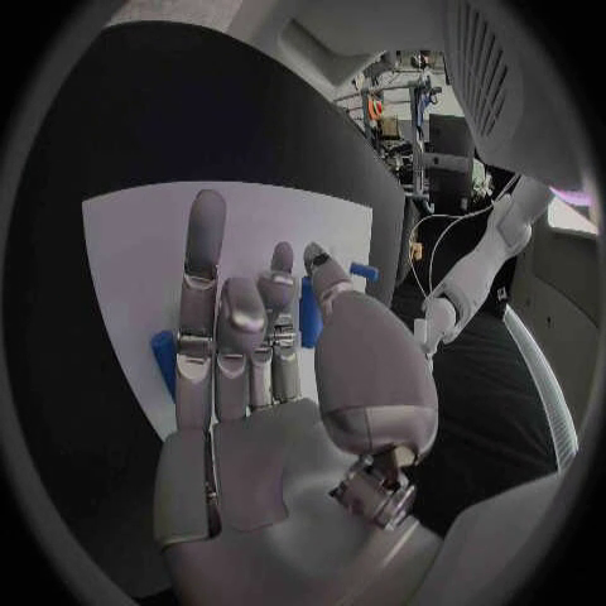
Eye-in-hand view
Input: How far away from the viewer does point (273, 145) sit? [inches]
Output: 4.9 in
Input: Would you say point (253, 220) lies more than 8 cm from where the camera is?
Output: Yes
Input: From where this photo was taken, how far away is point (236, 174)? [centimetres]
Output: 10.9 cm
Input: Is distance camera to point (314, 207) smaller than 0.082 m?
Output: No
